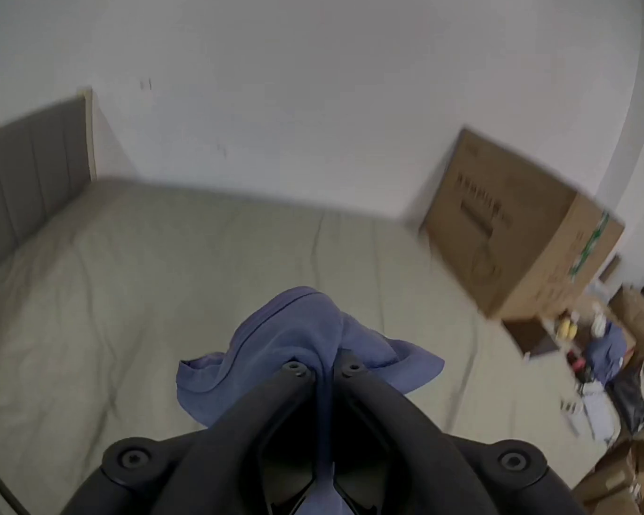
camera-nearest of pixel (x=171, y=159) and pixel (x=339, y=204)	Pixel (x=171, y=159)
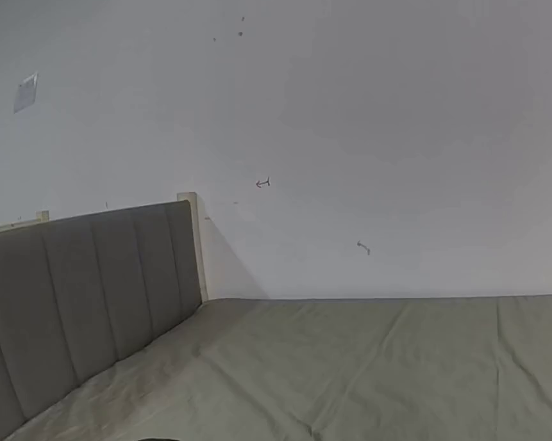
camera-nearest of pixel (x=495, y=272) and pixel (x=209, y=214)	Pixel (x=495, y=272)
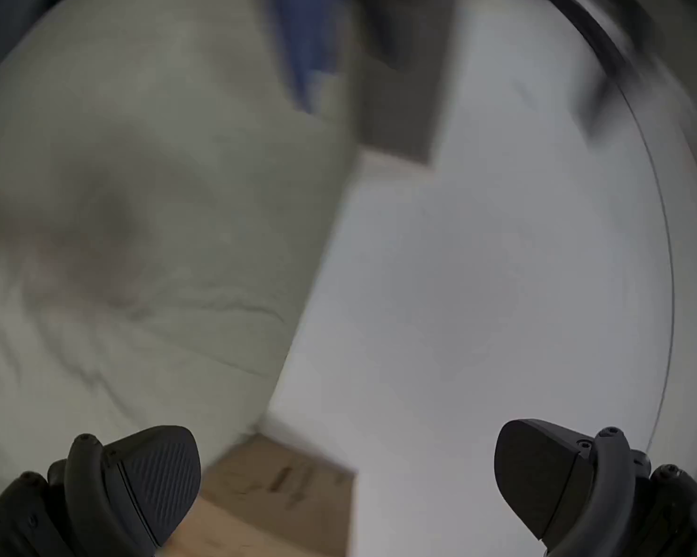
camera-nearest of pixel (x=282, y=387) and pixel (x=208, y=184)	Pixel (x=208, y=184)
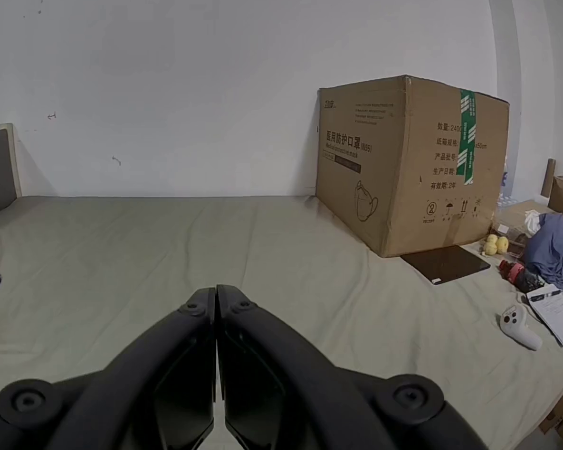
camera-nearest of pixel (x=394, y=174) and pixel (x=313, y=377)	Pixel (x=313, y=377)
